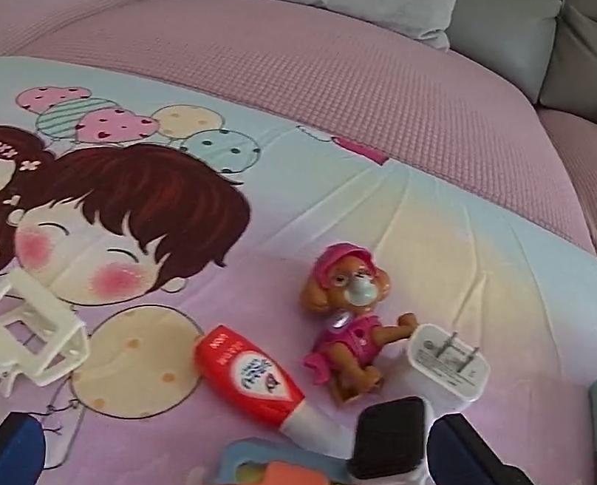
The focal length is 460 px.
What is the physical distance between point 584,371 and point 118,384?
0.951 feet

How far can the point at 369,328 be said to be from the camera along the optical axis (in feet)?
0.710

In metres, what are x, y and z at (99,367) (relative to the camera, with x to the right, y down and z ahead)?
(-0.093, 0.058, 0.192)

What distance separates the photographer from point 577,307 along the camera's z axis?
30.3 cm

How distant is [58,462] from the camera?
0.153 m

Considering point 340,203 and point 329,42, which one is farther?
point 329,42

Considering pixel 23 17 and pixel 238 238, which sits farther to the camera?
pixel 23 17

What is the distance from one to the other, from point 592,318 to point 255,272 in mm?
264

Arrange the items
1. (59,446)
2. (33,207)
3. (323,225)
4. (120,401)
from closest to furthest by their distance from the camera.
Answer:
(59,446) < (120,401) < (33,207) < (323,225)

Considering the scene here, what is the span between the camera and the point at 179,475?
6.50 inches

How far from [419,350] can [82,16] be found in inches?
28.14

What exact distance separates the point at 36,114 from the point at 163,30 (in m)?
0.278

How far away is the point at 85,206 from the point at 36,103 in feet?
0.500

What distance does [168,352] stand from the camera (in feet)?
0.679

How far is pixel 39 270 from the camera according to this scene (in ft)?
0.719

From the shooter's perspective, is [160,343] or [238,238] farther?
[238,238]

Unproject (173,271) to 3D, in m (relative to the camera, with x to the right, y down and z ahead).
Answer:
(-0.067, 0.015, 0.237)

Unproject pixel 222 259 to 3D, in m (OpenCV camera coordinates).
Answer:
(-0.042, 0.010, 0.250)

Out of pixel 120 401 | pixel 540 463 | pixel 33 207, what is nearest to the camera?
pixel 120 401

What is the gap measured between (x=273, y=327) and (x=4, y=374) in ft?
0.437

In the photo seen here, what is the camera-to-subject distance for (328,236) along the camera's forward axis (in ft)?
0.939

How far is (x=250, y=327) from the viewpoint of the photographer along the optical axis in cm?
22.5

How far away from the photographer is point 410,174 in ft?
1.240
